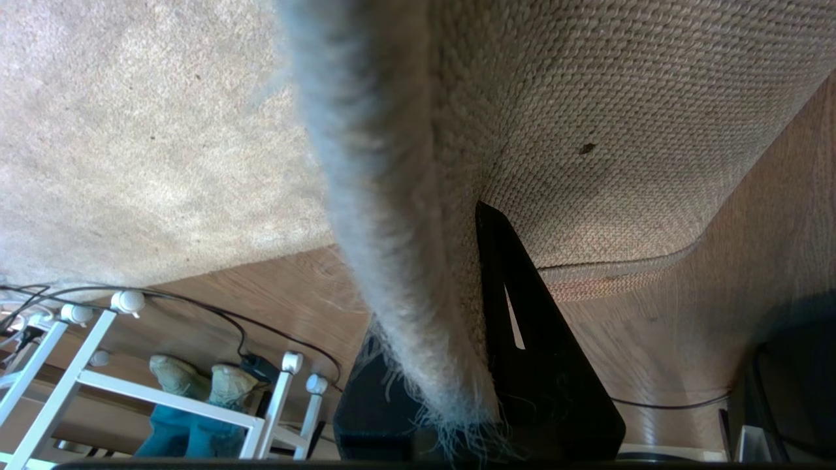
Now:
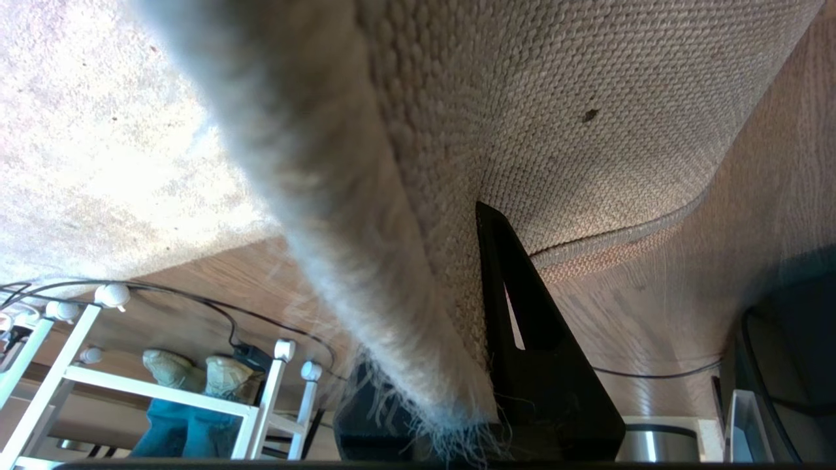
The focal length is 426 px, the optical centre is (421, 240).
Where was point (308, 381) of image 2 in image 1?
[313, 394]
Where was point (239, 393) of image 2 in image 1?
[242, 403]
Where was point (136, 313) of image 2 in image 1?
[148, 319]
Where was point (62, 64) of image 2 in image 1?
[110, 86]
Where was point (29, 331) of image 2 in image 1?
[41, 332]
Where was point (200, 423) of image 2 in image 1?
[202, 432]
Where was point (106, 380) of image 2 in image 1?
[111, 383]
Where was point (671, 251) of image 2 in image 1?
[683, 286]
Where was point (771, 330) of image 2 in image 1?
[781, 368]
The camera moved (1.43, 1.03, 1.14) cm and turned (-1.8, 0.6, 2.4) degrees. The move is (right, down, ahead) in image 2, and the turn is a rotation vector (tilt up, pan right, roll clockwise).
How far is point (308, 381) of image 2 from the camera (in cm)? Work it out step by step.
Same point in image 1: (313, 394)
Lens distortion: small
Corrected for the turn = (313, 394) rotated by (1.8, -0.6, -2.4) degrees = (316, 384)
Shift in x = 316 − 308 = 8 px, too small to triangulate
Estimated depth ≈ 94.4 cm
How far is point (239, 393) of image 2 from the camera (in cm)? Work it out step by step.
Same point in image 1: (242, 403)
Lens distortion: small
Corrected for the turn = (242, 403) rotated by (1.8, -0.6, -2.4) degrees = (246, 396)
Shift in x = 246 − 239 = 7 px, too small to triangulate
Estimated depth ≈ 105.5 cm
